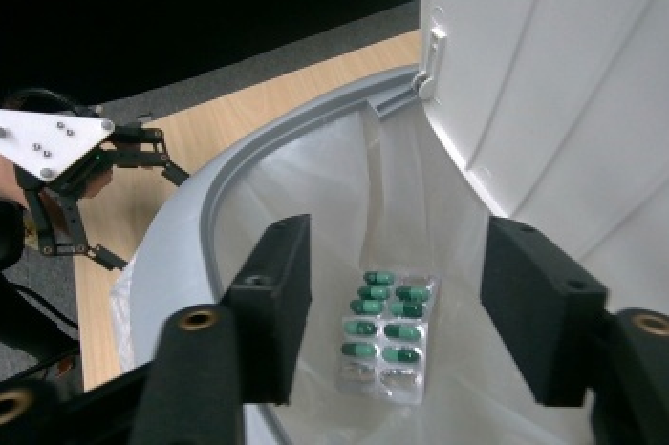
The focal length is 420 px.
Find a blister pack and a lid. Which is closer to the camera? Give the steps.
Blister pack: at (383, 329), depth ≈ 24.7 cm
Lid: at (589, 86), depth ≈ 12.6 cm
Compare the depths: 12.6 < 24.7
Answer: lid
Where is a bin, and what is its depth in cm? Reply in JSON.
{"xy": [570, 121], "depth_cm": 13.9}
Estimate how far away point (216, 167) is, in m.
0.183
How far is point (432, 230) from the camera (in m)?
0.252
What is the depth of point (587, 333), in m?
0.071
